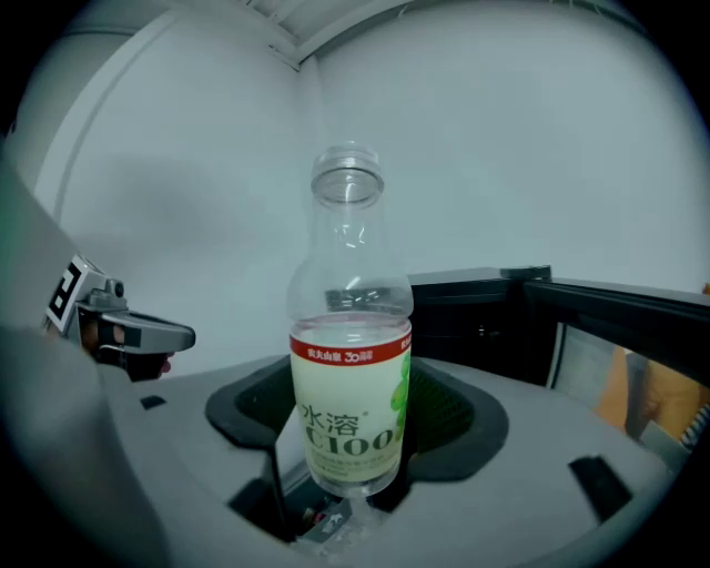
Find the real distance, not the image one, between the surface at [259, 333] and the bottle at [350, 383].
A: 61.6 centimeters B: 21.8 centimeters C: 36.7 centimeters
Answer: A
Find the real distance, not the image one, between the surface at [381, 261] and the surface at [291, 225].
A: 20.4 centimeters B: 90.4 centimeters C: 42.9 centimeters
Answer: C
Find the real distance, not the image one, between the surface at [217, 189] and the surface at [219, 168].
A: 14.0 centimeters B: 22.2 centimeters C: 5.6 centimeters D: 8.8 centimeters
Answer: D
Find the real distance, not the image one, between the surface at [338, 139] and the surface at [403, 239].
A: 33.4 centimeters B: 60.6 centimeters C: 18.4 centimeters
Answer: B
Measured from the camera, is the bottle at [350, 383] farther than the surface at [381, 261]?
A: Yes B: No
Answer: B
